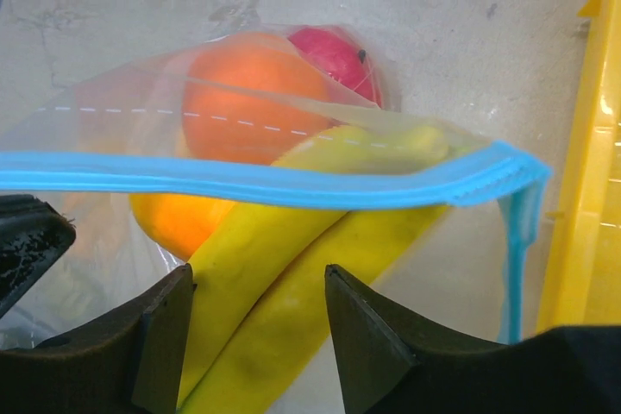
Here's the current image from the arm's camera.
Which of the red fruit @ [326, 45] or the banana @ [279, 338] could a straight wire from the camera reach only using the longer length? the red fruit
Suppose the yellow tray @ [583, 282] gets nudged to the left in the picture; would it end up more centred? yes
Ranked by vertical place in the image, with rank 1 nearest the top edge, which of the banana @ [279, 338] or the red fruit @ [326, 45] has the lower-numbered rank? the red fruit
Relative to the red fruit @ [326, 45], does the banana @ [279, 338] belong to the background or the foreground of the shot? the foreground
